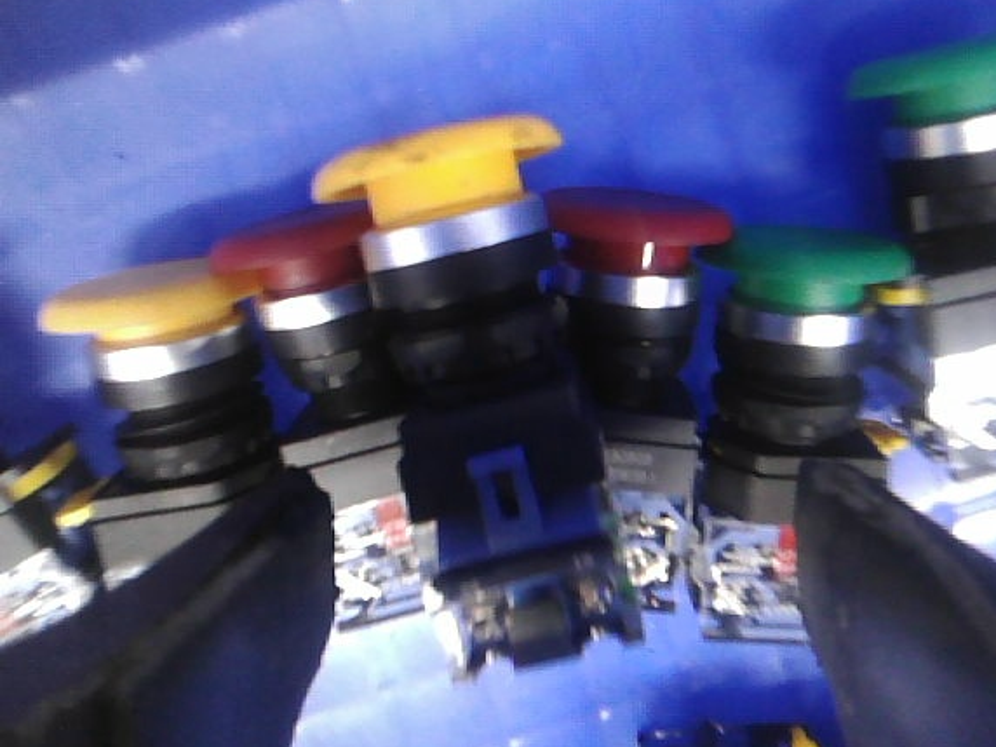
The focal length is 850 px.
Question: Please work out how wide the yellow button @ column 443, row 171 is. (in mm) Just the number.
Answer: 13

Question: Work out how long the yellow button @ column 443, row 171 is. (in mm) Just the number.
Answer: 38

